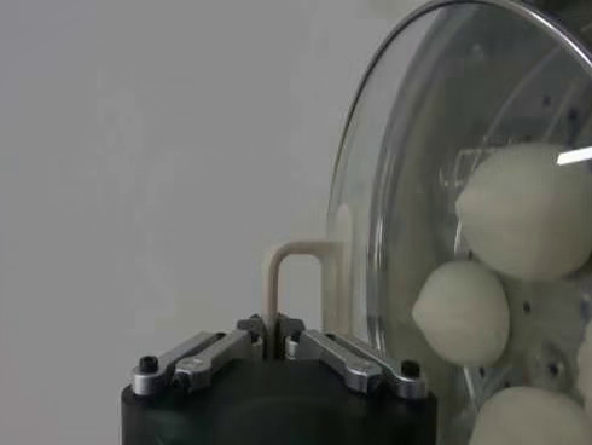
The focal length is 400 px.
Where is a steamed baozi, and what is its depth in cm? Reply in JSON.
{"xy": [527, 211], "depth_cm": 20.2}
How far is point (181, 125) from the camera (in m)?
0.509
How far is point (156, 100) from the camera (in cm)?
50.7
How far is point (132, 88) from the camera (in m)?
0.507
